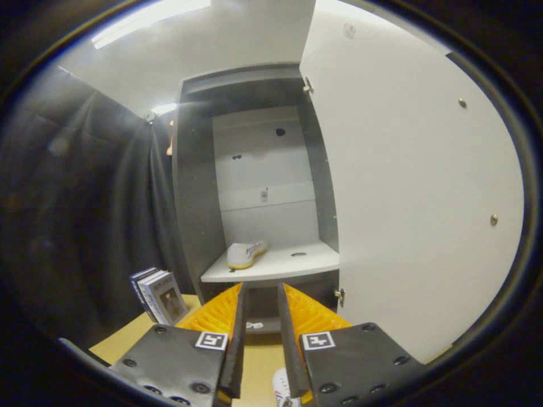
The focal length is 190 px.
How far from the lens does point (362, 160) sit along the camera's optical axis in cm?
25.5

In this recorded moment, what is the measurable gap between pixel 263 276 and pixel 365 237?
0.234 metres

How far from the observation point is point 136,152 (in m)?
0.847

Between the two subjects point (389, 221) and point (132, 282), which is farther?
point (132, 282)

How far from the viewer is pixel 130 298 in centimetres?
59.8

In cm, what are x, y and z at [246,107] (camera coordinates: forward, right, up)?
(58.1, -8.9, 39.8)

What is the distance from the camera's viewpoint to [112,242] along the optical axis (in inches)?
24.19

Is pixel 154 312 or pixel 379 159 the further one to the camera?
pixel 154 312

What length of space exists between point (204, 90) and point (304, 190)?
0.495m

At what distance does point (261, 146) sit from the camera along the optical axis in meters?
0.656

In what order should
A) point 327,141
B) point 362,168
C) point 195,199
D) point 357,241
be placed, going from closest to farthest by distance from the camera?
point 362,168 < point 357,241 < point 327,141 < point 195,199

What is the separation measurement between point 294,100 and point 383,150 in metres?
0.503

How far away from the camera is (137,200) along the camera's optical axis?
0.837 metres

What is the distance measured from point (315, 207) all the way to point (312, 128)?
0.308 metres

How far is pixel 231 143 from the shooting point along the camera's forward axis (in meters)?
0.657

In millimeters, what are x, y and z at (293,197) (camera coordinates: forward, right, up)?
(649, 79, 24)

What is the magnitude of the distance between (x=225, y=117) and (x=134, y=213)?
732 millimetres

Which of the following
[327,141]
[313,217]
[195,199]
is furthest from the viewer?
[313,217]

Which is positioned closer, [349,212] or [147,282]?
[349,212]

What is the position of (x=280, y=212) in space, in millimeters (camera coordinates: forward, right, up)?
(650, 31, -37)

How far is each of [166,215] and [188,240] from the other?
0.707 meters

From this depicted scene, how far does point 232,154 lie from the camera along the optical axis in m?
0.657

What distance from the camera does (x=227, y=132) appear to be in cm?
65.8
